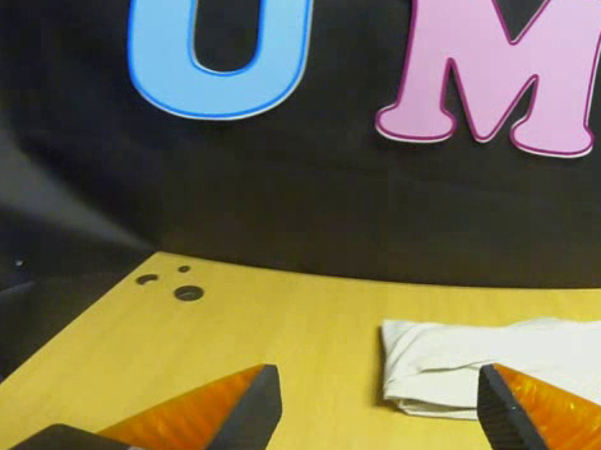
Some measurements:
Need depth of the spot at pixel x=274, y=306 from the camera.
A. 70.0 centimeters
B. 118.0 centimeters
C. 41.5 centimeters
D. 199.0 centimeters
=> A
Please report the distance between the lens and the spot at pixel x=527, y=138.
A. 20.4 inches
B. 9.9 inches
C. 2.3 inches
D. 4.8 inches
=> A
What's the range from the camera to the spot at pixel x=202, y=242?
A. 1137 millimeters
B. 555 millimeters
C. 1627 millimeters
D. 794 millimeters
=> D
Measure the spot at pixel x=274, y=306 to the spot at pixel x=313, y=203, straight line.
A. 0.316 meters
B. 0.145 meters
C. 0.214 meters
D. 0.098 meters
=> C
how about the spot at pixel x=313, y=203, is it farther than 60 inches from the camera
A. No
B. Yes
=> A
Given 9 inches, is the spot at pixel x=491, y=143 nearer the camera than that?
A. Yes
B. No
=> B
